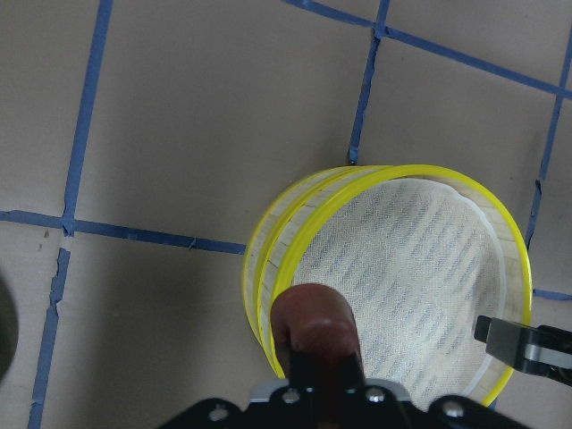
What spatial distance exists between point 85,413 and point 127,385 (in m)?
0.041

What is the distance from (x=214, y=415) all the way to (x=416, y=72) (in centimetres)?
40.5

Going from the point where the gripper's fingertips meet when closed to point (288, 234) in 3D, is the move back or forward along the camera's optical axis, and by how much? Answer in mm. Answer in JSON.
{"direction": "forward", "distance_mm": 141}

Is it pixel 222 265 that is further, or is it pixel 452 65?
pixel 452 65

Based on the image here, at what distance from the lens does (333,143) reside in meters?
0.407

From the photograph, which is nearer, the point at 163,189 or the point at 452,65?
the point at 163,189

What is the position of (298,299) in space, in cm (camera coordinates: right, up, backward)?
(0.4, -3.4, -16.8)

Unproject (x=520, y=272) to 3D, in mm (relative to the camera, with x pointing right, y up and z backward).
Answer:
(190, -46, -338)

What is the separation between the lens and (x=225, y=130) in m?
0.378

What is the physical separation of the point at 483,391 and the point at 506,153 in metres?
0.262

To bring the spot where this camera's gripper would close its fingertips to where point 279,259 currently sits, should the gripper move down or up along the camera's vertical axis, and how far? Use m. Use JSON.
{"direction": "up", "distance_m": 0.027}

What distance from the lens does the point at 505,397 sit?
494mm

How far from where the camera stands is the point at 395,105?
0.421m

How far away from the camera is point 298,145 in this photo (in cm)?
39.7

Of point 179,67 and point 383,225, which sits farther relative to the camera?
point 179,67

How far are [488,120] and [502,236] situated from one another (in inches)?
6.75

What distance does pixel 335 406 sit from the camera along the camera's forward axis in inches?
5.53

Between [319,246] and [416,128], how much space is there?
197 mm

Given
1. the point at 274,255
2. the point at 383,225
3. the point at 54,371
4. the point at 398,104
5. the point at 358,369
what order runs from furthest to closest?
the point at 398,104
the point at 54,371
the point at 383,225
the point at 274,255
the point at 358,369

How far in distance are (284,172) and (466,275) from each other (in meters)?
0.186

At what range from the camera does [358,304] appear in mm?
329

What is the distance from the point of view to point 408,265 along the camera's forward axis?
13.30 inches

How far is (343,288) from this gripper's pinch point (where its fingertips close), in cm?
16.6

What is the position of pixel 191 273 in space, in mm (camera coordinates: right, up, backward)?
(-89, -53, -380)

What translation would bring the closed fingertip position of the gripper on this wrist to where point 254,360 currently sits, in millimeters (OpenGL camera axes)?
(-46, -83, -244)

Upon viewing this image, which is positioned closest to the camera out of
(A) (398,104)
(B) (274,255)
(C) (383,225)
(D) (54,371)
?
(B) (274,255)

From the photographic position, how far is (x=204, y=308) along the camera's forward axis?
386mm
